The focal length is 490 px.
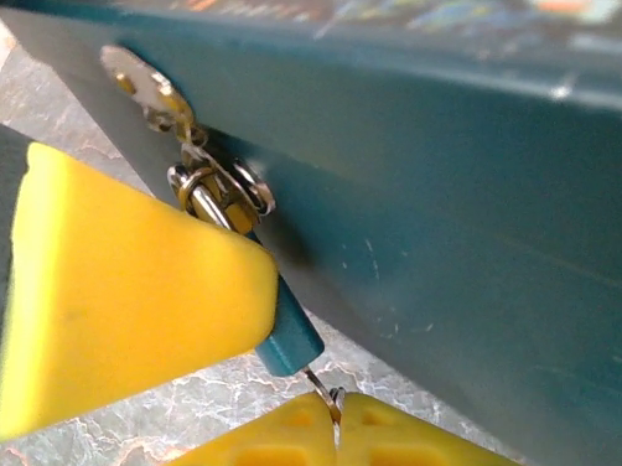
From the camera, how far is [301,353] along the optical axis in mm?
84

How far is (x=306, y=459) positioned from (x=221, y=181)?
47 millimetres

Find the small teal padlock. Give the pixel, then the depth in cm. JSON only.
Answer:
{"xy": [293, 337], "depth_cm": 8.3}

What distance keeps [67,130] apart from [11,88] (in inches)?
7.63

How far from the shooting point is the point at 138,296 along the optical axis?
6.4 centimetres

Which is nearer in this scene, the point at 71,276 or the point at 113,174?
the point at 71,276

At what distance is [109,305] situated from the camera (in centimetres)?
6.2

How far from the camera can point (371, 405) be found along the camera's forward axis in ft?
0.28

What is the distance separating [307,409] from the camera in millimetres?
83

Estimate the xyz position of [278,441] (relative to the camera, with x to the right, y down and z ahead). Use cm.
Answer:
(-0.5, 3.1, 7.3)

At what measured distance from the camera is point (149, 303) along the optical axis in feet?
0.21

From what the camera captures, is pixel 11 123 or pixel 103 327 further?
pixel 11 123

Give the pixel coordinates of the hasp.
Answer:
(136, 77)

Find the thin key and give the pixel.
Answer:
(324, 394)

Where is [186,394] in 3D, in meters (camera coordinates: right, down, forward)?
(-0.053, 0.069, 0.208)

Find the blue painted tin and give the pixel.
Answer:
[496,190]

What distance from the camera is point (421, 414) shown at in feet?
0.47

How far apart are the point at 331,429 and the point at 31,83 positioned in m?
0.52

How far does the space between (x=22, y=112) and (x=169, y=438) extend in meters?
0.39

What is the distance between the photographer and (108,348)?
0.06 metres

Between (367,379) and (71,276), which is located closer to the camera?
(71,276)
